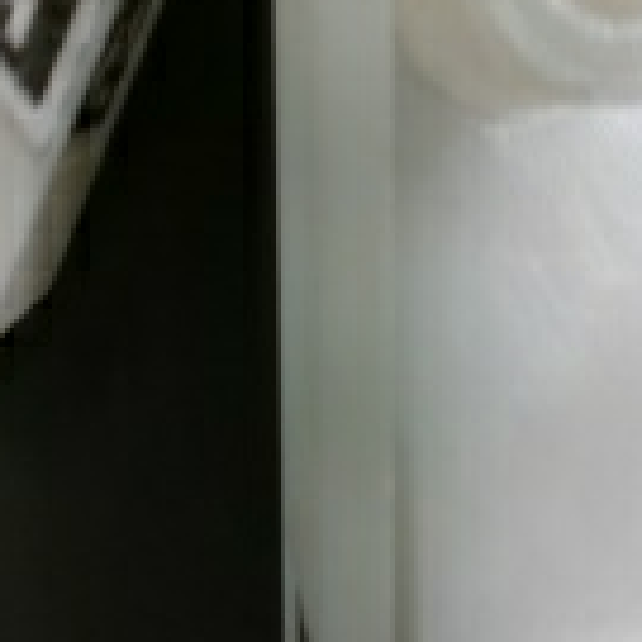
In this image, the depth of the spot at <554, 535> is roughly 13cm.
Taking depth into account, the spot at <554, 535> and the spot at <92, 630> are 9cm apart.
Looking through the camera, the spot at <273, 64> is about 14cm away.
The spot at <244, 73> is at a depth of 14cm.
The camera is separated from the spot at <634, 401> by 13cm.
The distance between the camera and the spot at <140, 268> comes out to 14cm.
